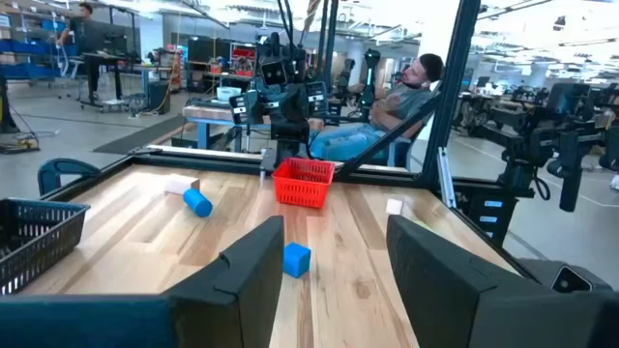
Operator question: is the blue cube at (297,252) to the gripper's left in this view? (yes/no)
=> yes
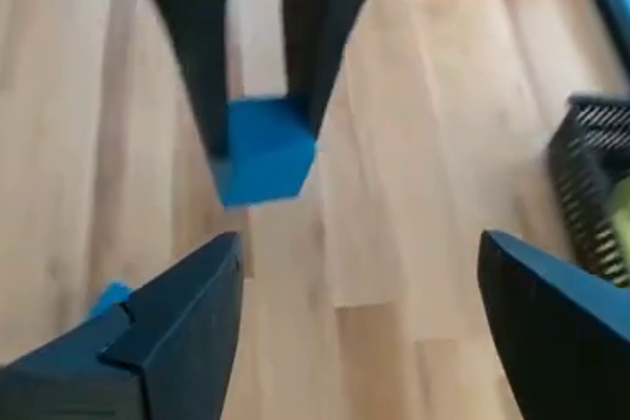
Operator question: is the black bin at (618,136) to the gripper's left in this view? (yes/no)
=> no
